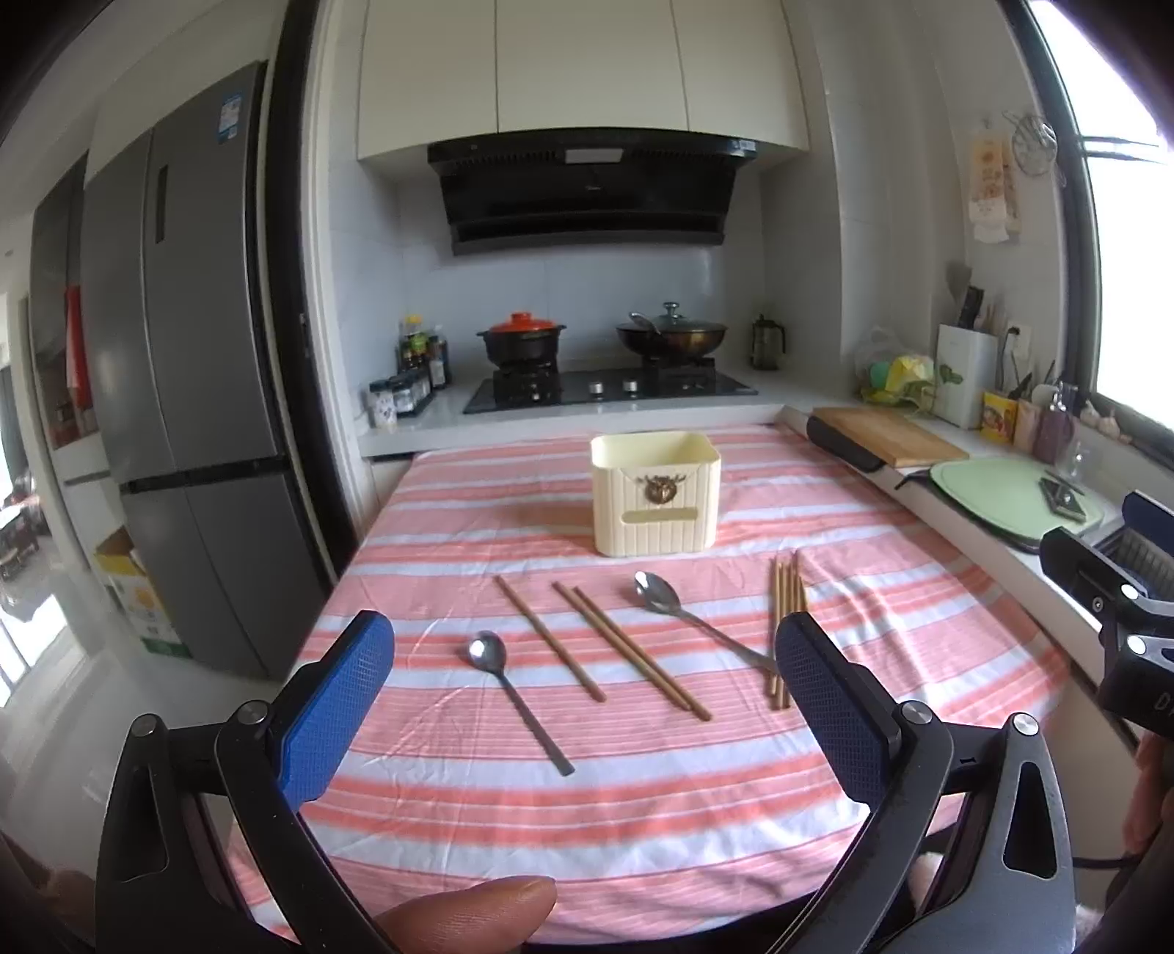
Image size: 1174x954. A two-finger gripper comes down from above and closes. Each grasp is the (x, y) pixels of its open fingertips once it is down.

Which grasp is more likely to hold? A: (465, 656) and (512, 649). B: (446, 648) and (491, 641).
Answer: A

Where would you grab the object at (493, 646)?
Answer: [[462, 660], [515, 649]]

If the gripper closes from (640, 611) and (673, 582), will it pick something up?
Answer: Yes

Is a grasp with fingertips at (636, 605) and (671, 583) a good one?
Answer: Yes

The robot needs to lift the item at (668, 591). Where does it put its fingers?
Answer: [[630, 608], [674, 579]]

